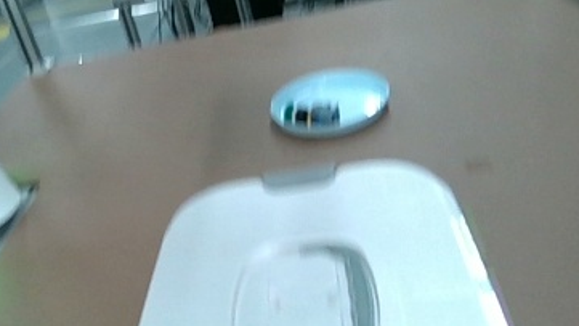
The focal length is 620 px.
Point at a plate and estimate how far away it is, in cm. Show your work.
Pixel: (331, 103)
Endpoints: (271, 103), (387, 103)
Span in the image = 387 − 271 = 116 px
Physical span ≈ 18.1 cm
Distance from the camera = focal length × physical span / span in the image = 620 × 18.1 / 116 = 96.7 cm
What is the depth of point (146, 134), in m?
1.066
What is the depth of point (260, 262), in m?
0.465
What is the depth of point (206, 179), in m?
0.891
